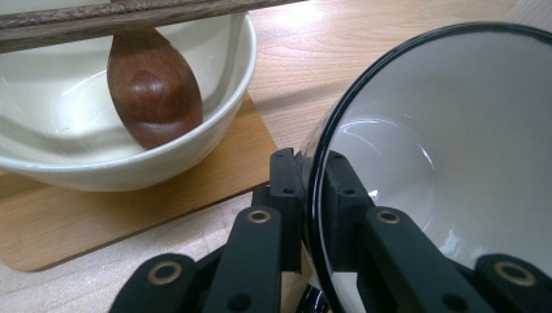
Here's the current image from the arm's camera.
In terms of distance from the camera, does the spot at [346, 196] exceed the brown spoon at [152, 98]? no
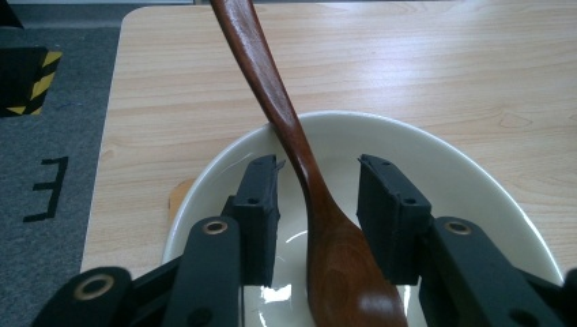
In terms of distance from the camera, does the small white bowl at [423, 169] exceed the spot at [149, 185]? no
